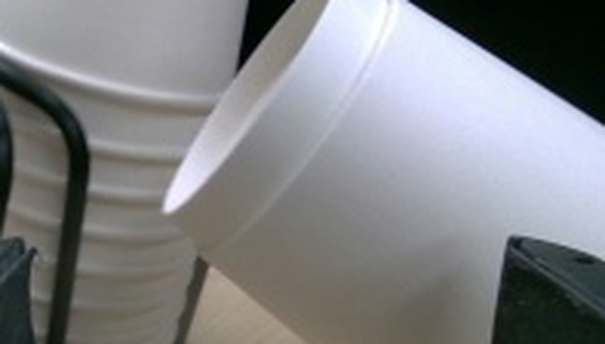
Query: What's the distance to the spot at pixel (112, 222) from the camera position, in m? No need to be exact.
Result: 0.20 meters
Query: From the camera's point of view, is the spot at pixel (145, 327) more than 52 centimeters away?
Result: No
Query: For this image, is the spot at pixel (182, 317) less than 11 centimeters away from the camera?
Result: No
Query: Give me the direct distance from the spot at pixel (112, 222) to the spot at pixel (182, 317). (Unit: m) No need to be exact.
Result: 0.07 meters
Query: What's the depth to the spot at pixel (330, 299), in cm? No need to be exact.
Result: 13 centimeters
